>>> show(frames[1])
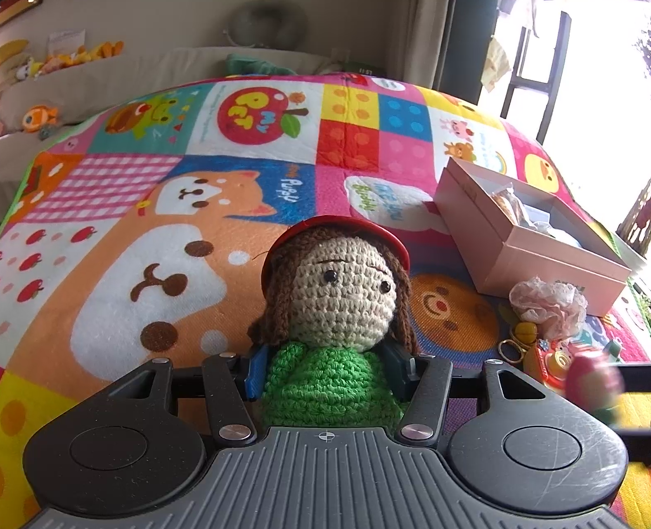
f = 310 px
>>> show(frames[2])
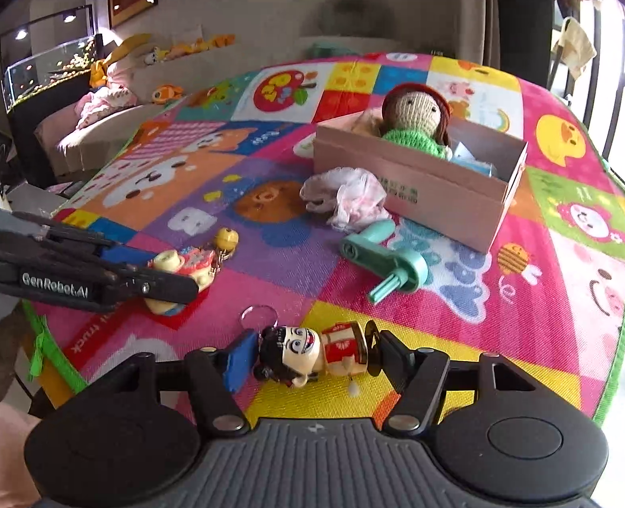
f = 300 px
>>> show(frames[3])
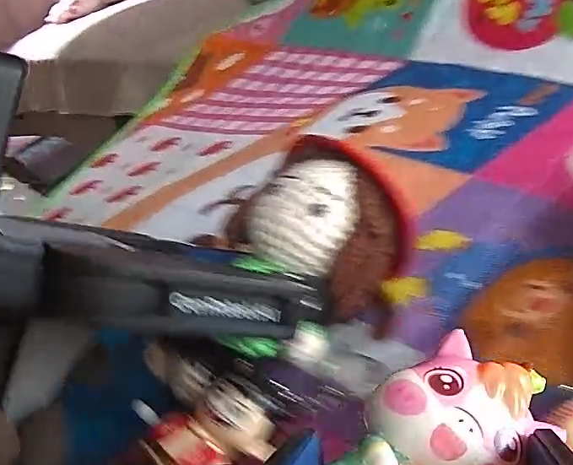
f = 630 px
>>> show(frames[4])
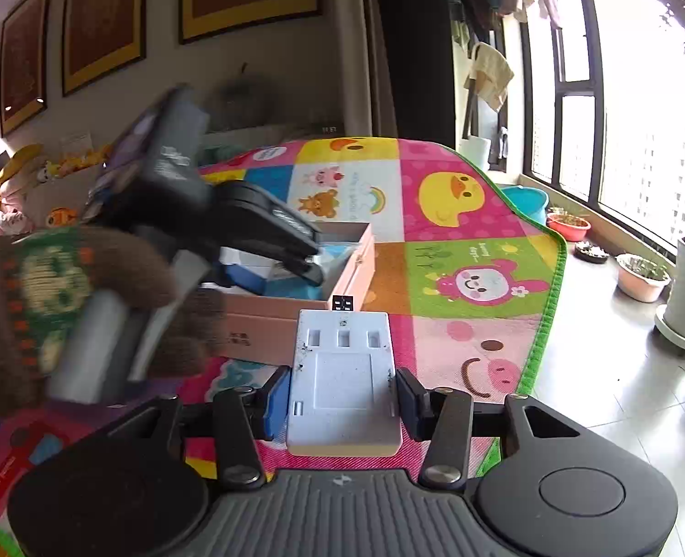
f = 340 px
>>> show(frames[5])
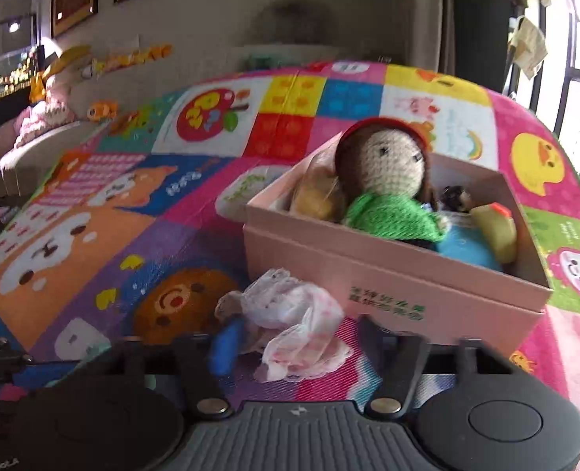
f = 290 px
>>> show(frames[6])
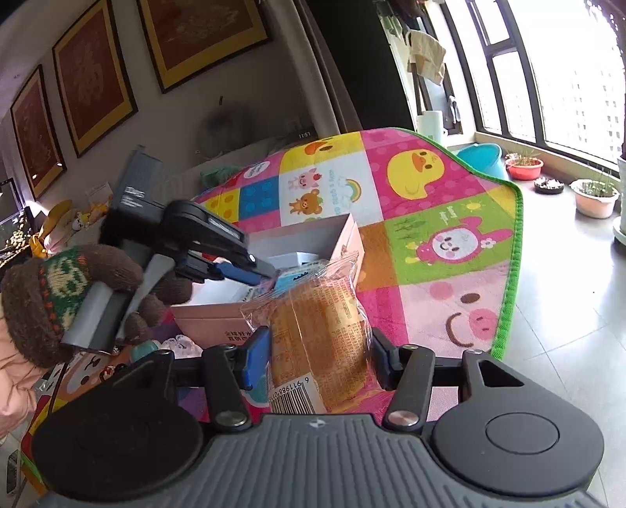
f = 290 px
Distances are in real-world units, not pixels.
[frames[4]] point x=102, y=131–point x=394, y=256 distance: 1.892 m
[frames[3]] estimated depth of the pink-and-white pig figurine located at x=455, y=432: 0.120 m
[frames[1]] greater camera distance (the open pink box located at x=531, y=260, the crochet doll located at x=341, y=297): the open pink box
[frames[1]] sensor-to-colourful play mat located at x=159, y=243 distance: 0.224 m
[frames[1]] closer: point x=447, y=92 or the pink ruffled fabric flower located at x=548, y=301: the pink ruffled fabric flower located at x=548, y=301
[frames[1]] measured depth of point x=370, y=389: 0.105 m
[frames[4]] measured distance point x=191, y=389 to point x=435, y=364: 0.212 m
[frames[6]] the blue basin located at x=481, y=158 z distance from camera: 1.046 m
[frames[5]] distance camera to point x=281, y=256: 0.188 m
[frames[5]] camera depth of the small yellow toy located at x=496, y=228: 0.174 m
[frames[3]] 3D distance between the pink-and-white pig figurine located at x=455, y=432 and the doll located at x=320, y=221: 0.146 m
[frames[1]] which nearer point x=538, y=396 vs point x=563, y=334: point x=538, y=396
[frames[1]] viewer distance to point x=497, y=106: 2.702 m
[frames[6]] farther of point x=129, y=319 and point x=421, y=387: point x=129, y=319
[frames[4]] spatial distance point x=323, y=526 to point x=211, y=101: 1.604 m
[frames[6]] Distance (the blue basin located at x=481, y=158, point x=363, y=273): 1.028 m
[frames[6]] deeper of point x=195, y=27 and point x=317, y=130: point x=195, y=27
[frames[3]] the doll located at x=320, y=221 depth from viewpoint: 0.257 m
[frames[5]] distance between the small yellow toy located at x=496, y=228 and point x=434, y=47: 0.740 m
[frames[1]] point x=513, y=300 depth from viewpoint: 0.207 m
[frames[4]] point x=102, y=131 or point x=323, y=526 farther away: point x=102, y=131
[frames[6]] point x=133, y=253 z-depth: 0.222 m
